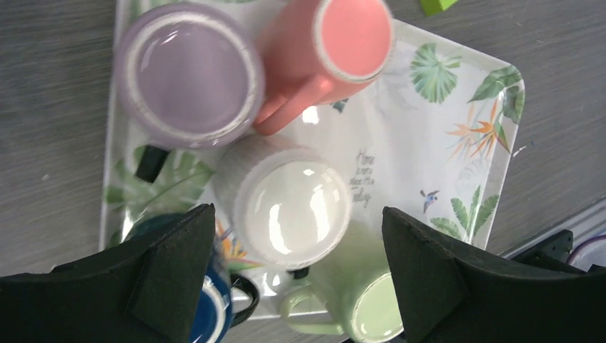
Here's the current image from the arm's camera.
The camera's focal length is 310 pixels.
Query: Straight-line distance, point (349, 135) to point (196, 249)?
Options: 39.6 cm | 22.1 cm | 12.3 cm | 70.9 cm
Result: 22.1 cm
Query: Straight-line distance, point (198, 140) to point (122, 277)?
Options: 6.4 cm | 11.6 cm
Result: 11.6 cm
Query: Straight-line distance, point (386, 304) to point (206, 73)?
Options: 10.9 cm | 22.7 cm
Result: 22.7 cm
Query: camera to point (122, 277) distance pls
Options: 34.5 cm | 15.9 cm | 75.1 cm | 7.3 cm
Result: 7.3 cm
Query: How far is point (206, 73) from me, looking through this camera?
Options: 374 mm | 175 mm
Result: 175 mm
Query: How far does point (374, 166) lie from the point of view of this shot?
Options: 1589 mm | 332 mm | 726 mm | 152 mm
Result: 332 mm
